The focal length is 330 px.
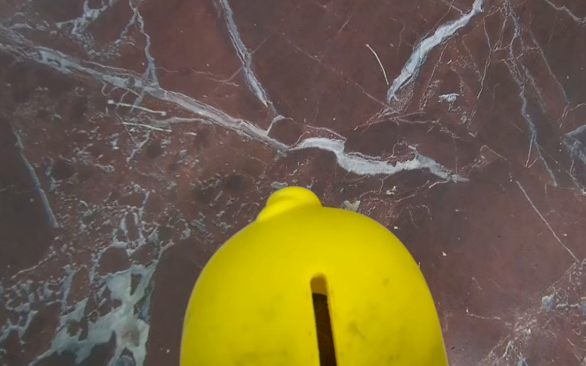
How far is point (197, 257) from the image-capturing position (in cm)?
19.7

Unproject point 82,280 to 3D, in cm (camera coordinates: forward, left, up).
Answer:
(19.4, 11.4, -5.1)

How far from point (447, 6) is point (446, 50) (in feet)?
0.130

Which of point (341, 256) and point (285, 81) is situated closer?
point (341, 256)

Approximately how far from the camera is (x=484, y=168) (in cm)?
21.2

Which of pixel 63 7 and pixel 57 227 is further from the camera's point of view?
pixel 63 7

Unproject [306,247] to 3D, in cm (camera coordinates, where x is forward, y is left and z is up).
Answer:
(10.3, -0.5, -1.9)

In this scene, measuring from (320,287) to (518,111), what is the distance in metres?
0.216

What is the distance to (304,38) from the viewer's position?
24.8 cm

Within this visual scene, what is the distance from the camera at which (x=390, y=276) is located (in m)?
0.101

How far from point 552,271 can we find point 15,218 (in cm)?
32.2

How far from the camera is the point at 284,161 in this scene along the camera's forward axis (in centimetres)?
21.6

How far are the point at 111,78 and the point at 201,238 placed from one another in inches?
4.68

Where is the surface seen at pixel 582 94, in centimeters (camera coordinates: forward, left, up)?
(23.0, -21.9, 6.3)

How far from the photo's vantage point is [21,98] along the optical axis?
0.232 meters

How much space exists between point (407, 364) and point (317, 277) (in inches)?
1.37

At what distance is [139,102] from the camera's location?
0.757 ft

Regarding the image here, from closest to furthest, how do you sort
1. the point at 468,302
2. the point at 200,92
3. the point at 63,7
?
the point at 468,302 < the point at 200,92 < the point at 63,7

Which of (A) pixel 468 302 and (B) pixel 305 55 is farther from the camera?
(B) pixel 305 55

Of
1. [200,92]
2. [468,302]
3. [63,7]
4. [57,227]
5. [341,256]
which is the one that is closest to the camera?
[341,256]

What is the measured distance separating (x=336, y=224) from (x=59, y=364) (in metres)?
0.169

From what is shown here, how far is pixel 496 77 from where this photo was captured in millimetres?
236

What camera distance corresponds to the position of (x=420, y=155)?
21.6cm
